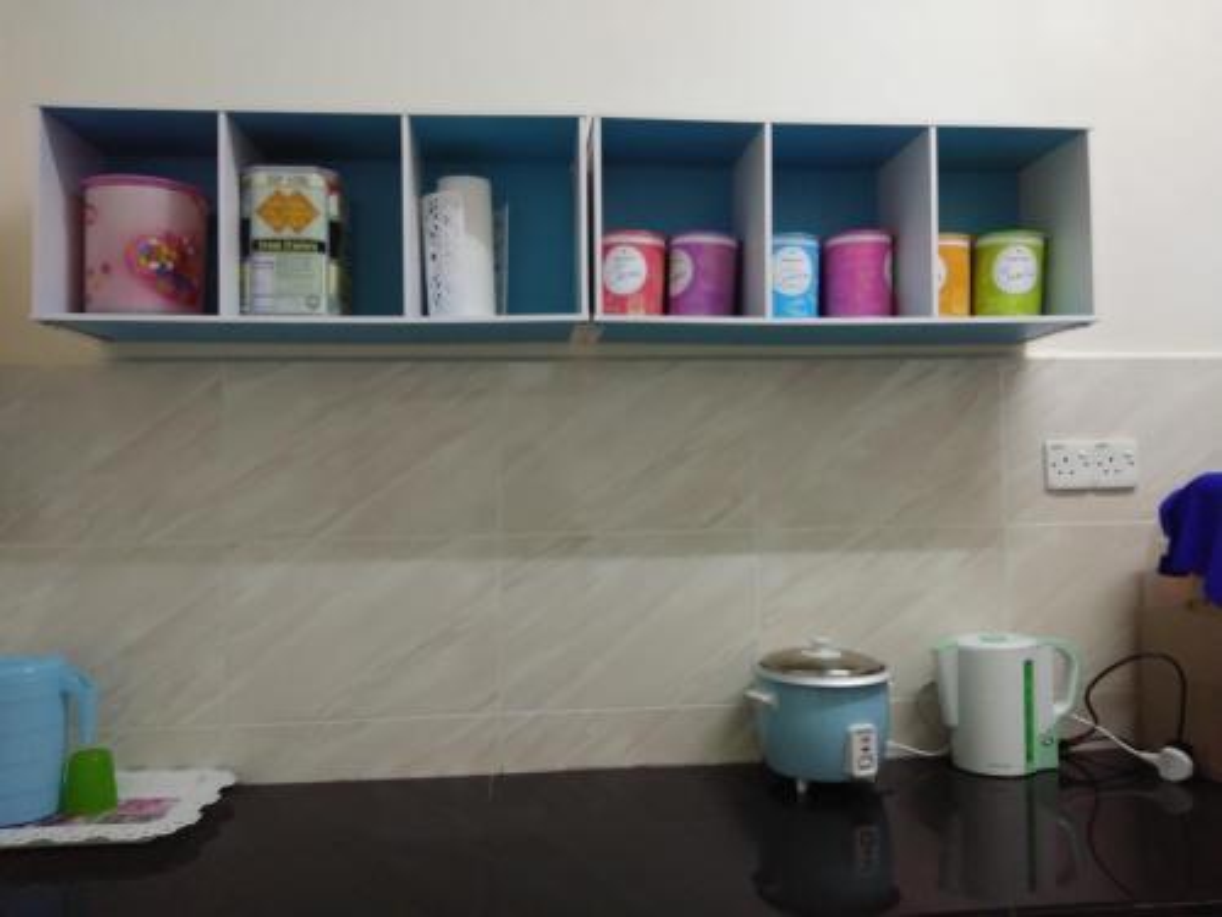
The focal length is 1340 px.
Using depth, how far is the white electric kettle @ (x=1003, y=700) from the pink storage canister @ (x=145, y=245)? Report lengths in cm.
The distance is about 153.0 cm.
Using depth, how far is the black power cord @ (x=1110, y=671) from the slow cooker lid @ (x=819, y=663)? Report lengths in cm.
The distance is about 58.9 cm.
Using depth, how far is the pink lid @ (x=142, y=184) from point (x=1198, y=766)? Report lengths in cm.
The distance is about 191.4 cm.
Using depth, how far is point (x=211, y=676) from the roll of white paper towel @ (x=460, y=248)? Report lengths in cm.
The distance is about 82.6 cm.
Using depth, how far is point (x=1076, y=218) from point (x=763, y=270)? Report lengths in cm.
The distance is about 52.0 cm.
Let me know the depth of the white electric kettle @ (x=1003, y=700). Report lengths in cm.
Depth: 220.1 cm.
